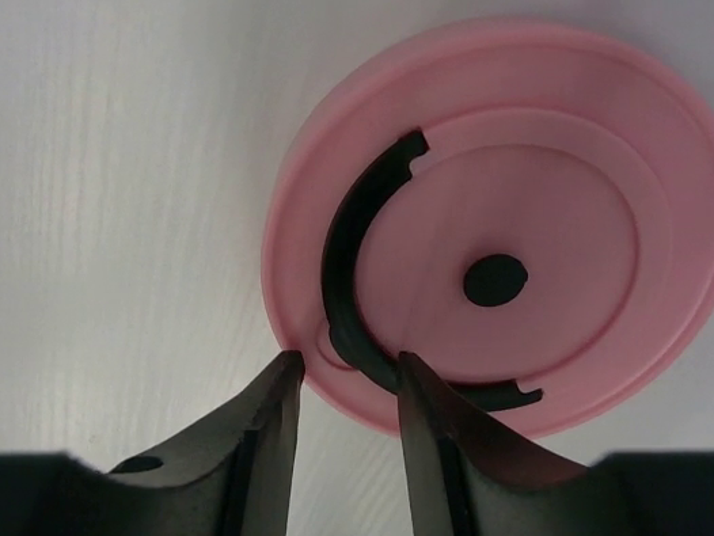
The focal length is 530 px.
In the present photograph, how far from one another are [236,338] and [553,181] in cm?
10.4

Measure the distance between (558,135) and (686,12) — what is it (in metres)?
0.042

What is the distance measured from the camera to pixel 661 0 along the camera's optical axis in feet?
0.401

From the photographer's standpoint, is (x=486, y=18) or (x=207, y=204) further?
(x=207, y=204)

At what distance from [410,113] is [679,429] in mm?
160

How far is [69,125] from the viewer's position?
0.443 feet

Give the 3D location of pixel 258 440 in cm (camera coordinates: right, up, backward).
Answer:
(-1.5, -2.6, -8.0)

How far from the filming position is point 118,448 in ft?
0.638

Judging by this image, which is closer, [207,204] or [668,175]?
[668,175]

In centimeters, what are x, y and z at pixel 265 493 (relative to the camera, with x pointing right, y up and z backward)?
(-1.4, -3.5, -8.0)

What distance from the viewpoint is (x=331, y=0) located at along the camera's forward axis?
4.79 inches

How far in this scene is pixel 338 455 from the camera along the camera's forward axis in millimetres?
197

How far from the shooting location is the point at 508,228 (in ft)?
0.437

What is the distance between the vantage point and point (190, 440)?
0.264 feet

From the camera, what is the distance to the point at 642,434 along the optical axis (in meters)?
0.193

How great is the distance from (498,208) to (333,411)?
9.6cm

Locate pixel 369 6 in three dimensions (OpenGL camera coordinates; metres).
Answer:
(0.003, 0.059, -0.122)

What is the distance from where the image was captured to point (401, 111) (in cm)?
11.7

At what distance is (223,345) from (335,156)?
0.080 m

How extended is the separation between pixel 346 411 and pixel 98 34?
0.382 feet

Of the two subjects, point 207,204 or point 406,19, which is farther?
point 207,204
